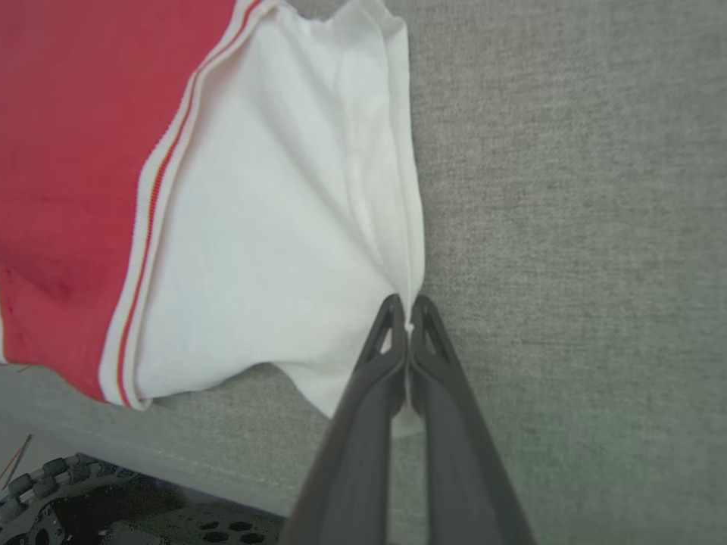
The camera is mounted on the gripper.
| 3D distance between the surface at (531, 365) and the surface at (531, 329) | 11 millimeters |
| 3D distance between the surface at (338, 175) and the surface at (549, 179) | 65 millimeters |
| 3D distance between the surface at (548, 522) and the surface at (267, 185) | 139 millimeters |
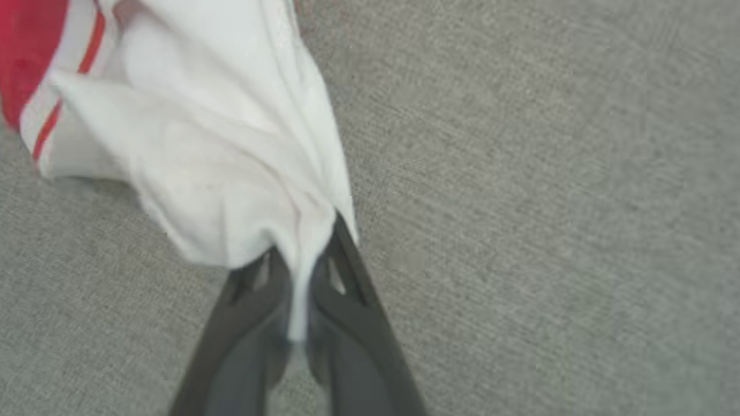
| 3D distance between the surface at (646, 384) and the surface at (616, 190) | 53 millimeters |
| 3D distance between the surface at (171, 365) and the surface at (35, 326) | 45 millimeters |
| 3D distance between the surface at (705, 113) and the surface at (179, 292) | 161 millimeters |
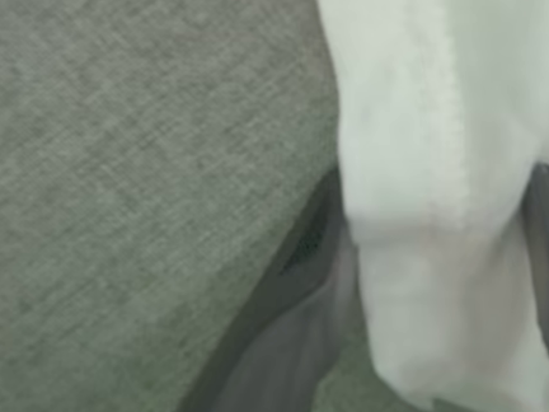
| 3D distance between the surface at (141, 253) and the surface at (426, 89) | 49 millimeters |
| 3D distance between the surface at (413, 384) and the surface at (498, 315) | 18 millimeters |
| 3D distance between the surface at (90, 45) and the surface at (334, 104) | 35 millimeters |
